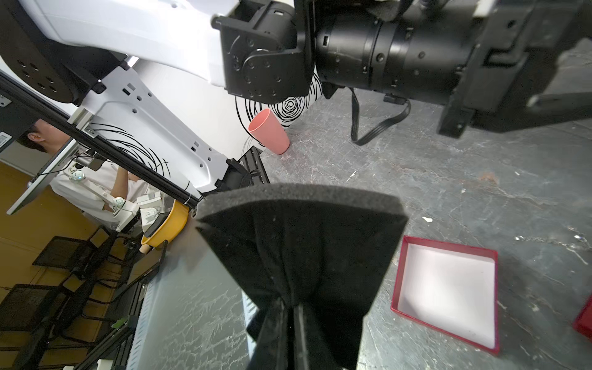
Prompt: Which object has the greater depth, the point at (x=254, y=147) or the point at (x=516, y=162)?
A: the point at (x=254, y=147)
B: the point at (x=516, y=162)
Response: A

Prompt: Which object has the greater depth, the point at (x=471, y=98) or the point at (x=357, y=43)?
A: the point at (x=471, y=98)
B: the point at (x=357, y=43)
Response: B

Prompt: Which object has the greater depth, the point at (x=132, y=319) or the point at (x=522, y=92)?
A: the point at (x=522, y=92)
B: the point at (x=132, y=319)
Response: B

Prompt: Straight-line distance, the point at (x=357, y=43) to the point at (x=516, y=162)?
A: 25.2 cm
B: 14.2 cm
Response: A

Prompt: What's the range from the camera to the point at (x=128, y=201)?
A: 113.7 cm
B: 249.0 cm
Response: A

